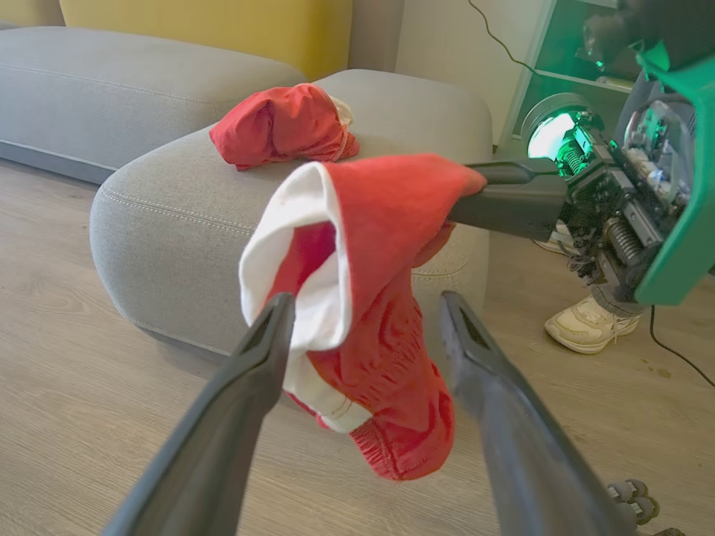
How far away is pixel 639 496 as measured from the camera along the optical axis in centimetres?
39.8

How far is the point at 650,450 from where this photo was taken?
635 mm

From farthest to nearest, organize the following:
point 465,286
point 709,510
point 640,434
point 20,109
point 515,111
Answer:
1. point 515,111
2. point 20,109
3. point 640,434
4. point 709,510
5. point 465,286

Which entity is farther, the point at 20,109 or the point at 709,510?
the point at 20,109

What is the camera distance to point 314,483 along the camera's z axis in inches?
21.98

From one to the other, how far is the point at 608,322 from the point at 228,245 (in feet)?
2.651

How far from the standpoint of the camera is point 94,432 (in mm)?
588

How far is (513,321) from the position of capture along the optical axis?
0.862 metres

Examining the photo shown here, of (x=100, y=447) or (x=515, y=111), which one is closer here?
(x=100, y=447)

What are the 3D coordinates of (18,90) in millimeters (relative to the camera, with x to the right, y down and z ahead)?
(-882, -463, 941)

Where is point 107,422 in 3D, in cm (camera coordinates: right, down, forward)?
(-40.0, 24.8, 60.2)

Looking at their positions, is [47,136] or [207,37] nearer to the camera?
[47,136]

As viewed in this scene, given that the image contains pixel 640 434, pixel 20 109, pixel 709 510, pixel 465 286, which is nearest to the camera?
pixel 465 286

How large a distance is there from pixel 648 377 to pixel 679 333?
0.233m

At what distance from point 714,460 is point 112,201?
1.099 m

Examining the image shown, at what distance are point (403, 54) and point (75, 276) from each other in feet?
4.898

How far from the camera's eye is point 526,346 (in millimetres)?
807

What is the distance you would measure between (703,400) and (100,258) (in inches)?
46.25

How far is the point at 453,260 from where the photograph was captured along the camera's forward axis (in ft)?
1.469

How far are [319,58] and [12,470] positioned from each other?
1.274 meters

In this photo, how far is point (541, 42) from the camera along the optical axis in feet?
4.187

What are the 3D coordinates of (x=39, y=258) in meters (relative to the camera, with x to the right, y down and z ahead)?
(-0.747, -0.022, 0.874)

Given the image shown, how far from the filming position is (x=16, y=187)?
3.581 feet
